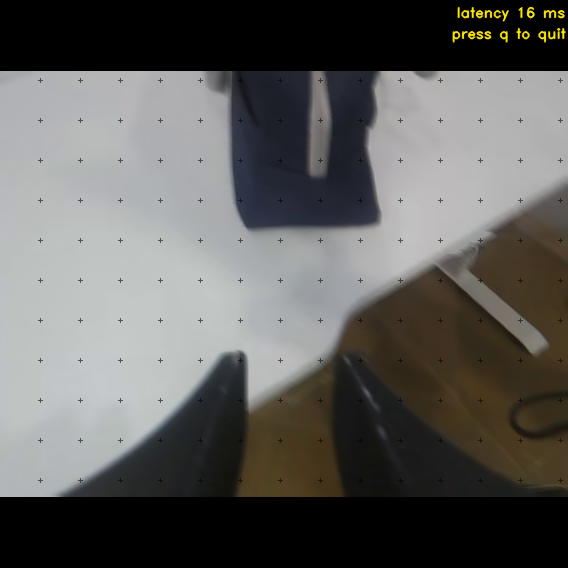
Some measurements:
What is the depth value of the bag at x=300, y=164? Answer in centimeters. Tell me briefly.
38.7 centimetres from the camera.

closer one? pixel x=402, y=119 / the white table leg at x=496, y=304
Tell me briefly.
Should be pixel x=402, y=119.

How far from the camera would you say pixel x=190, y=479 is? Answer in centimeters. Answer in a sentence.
The depth is 6.5 centimetres.

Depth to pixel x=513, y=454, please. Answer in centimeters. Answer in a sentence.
It's about 107.2 centimetres away.

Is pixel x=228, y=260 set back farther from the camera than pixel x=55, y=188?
no

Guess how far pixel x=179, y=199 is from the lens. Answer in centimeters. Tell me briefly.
49.4 centimetres.

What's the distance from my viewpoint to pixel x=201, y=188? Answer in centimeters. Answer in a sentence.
It's 50.3 centimetres away.

